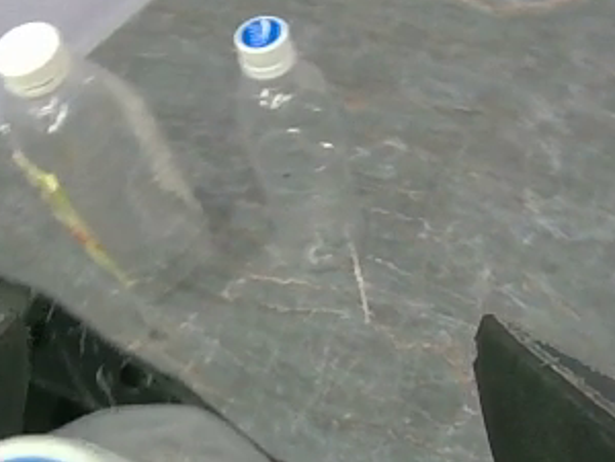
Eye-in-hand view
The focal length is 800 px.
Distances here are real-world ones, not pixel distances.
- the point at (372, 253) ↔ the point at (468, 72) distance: 188 millimeters
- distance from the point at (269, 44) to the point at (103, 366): 263 millimeters
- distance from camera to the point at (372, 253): 599 millimeters
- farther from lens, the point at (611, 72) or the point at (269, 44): the point at (611, 72)
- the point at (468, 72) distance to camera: 675 millimeters
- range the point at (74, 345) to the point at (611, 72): 556 millimeters
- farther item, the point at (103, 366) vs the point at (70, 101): the point at (70, 101)
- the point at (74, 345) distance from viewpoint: 210 millimeters
